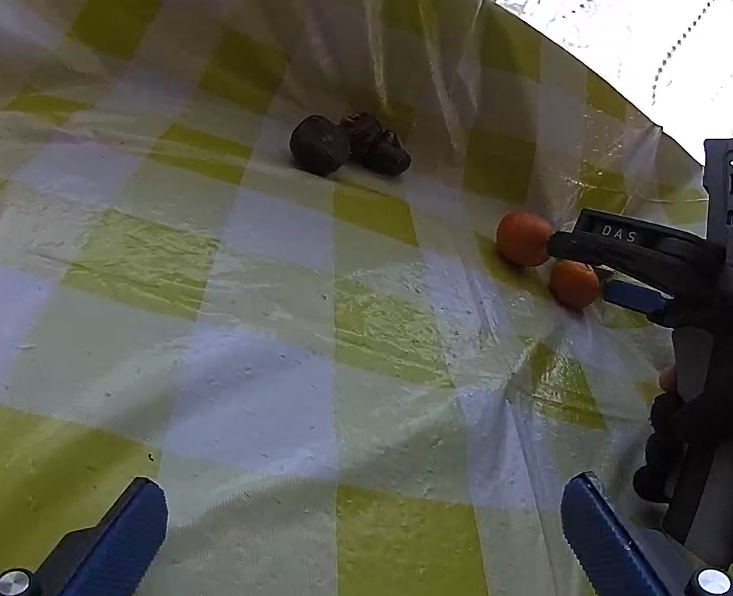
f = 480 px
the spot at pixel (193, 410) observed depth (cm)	14.6
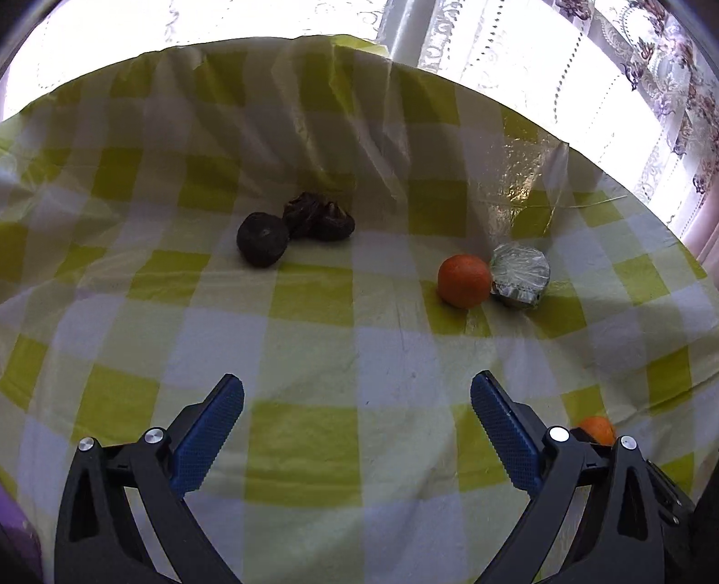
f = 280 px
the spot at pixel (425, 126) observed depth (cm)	22.5
